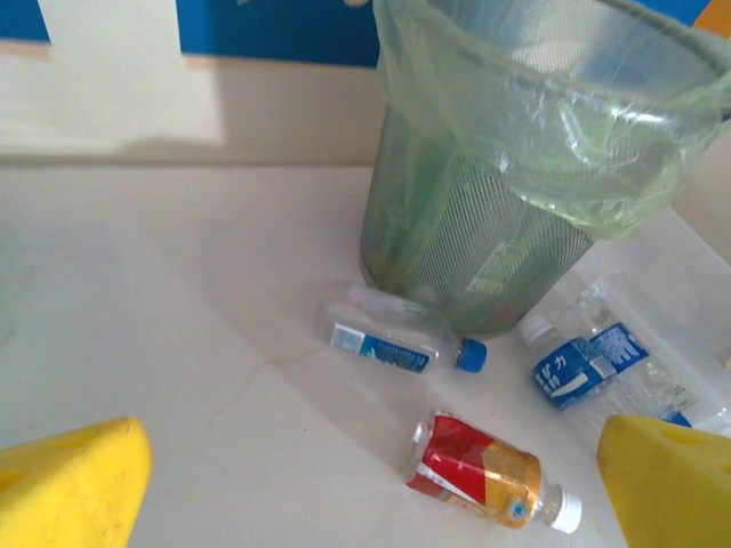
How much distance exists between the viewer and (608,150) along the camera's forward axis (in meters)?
0.265

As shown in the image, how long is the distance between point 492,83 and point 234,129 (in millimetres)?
412

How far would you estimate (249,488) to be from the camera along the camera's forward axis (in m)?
0.340

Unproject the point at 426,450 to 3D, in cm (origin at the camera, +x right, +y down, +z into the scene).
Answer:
(4.5, 13.1, 33.1)

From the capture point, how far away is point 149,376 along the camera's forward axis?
1.250 feet

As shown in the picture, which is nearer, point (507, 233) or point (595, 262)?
point (507, 233)

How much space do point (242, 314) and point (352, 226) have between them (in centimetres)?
18.4

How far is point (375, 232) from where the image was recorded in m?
0.453

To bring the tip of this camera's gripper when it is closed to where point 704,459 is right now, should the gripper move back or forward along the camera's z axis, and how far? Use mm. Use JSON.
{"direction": "back", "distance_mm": 24}

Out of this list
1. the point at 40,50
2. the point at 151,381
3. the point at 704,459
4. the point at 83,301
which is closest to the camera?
the point at 704,459

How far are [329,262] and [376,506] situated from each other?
25.7 centimetres

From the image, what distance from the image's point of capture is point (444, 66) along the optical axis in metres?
0.276

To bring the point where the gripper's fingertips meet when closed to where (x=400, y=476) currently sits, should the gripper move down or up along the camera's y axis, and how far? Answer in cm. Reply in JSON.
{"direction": "down", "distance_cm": 13.2}

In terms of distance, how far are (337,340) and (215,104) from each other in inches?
13.40

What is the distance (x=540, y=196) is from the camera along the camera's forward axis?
0.300 m

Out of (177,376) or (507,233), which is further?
(177,376)

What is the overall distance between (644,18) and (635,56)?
31 mm

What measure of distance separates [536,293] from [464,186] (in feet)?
0.503

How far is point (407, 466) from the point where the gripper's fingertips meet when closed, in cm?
30.8

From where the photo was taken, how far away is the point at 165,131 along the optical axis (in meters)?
0.559

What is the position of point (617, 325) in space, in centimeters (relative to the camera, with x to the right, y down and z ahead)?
(25.4, 5.3, 45.1)

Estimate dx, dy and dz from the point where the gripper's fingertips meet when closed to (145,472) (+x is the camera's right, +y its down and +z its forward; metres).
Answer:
(-0.049, 0.008, 0.001)

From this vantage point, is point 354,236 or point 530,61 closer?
point 530,61

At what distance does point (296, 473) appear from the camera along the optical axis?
35.3 cm

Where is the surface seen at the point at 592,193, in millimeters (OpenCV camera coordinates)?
(146, -51, 288)

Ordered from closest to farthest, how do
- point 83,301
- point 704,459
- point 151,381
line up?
point 704,459 → point 151,381 → point 83,301

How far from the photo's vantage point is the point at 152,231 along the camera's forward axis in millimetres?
488
